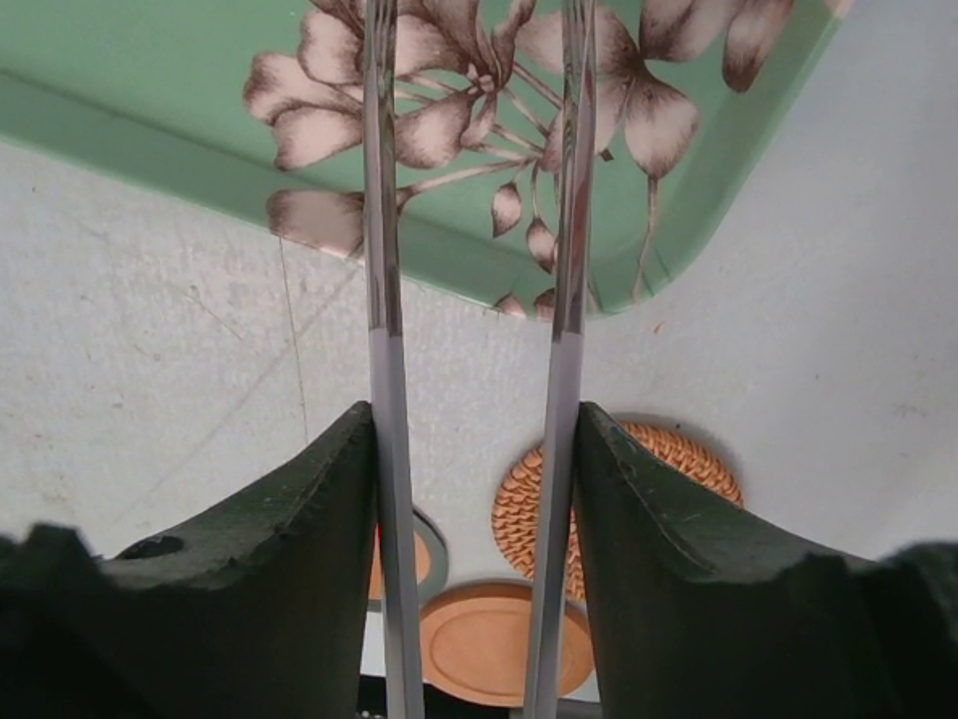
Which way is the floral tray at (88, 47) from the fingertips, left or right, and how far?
left by 10.9 centimeters
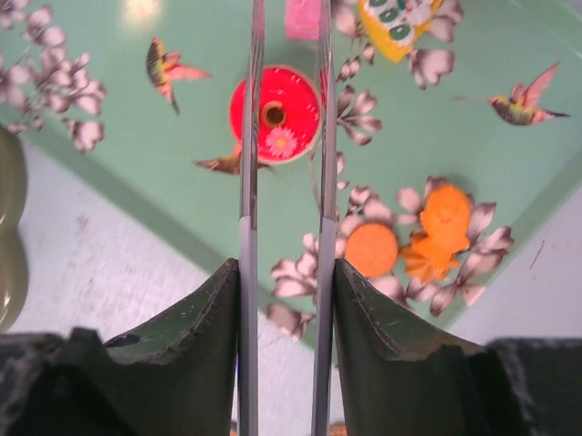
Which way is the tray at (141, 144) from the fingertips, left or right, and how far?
left by 11.6 centimeters
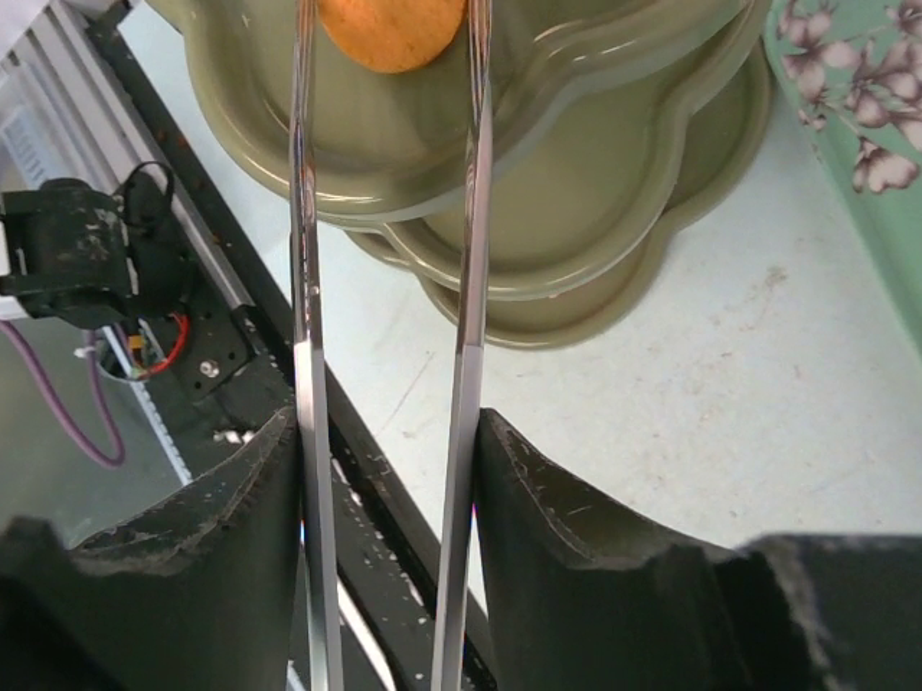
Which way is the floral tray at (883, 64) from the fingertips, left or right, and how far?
right by 27.1 centimeters
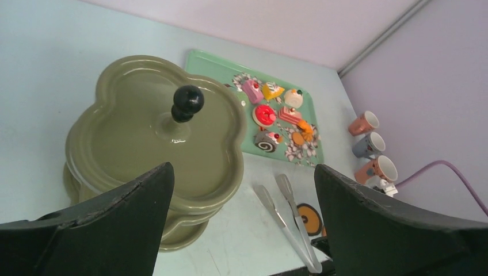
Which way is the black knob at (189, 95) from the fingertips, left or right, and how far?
left by 5.0 centimeters
